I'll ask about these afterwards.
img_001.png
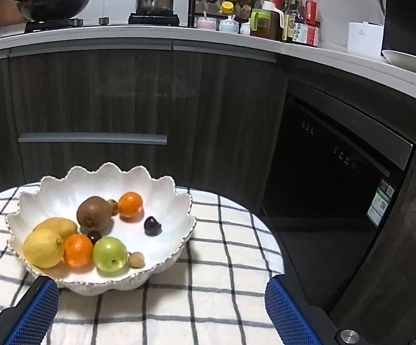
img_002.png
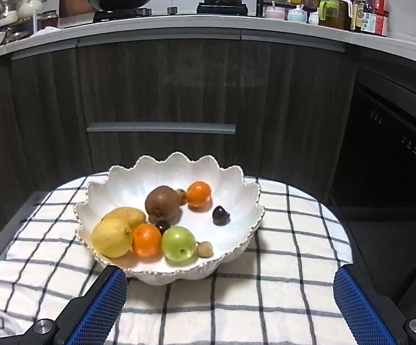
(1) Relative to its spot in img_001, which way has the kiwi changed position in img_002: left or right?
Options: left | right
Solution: right
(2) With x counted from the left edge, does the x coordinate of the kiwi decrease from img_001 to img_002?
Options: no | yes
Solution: no
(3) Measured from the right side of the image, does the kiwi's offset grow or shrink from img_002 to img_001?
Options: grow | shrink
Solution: grow
